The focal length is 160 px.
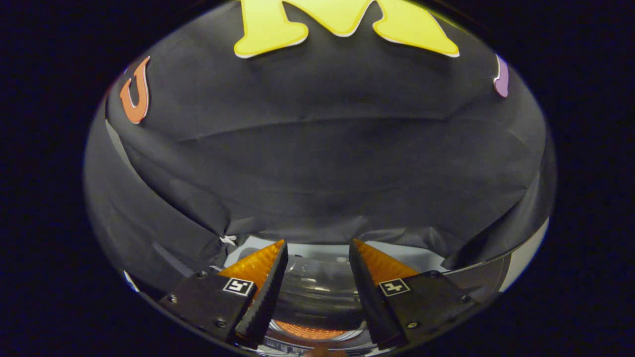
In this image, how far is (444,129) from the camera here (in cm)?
26.8

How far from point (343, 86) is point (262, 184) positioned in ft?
1.393

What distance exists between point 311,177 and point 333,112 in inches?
9.24

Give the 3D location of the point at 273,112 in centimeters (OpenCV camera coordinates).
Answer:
(-9.8, -15.7, 28.3)

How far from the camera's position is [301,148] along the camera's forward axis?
369mm

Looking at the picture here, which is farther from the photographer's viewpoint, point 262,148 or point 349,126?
point 262,148

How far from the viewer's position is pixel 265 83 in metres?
0.224

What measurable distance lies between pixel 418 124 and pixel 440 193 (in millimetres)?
382

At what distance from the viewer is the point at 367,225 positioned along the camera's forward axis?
76.9cm

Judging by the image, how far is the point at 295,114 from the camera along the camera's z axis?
287 millimetres

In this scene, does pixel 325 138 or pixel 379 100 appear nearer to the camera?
pixel 379 100

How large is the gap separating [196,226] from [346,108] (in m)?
1.019

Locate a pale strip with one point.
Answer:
(526, 258)

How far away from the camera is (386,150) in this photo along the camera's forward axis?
351 mm

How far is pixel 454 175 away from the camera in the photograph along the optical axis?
0.396 m

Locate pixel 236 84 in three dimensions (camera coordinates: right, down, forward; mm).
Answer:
(-165, -212, 218)

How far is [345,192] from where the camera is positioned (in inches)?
20.64

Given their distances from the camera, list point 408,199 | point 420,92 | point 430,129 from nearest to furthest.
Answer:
point 420,92 < point 430,129 < point 408,199

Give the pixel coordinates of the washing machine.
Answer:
(317, 289)
